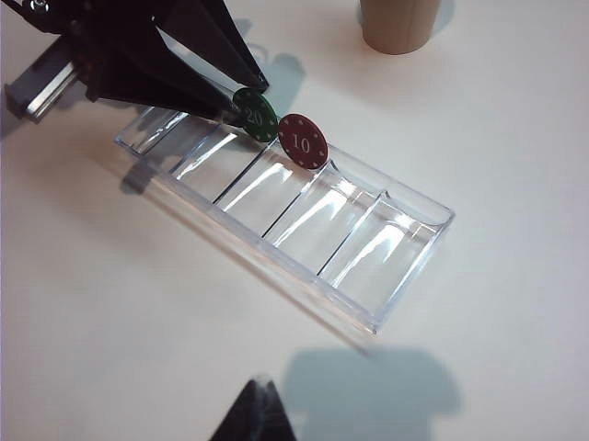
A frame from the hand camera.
How far ahead of the fingertips, in the direction they point, is the green chip at (260, 126)? [millimetres] Just the number. 204
Does the direction the gripper faces take it within 22 mm of the red chip at (301, 138)? Yes or no? Yes
remaining end effector advance to the red chip at (301, 138)? [millimetres] Just the number. 183
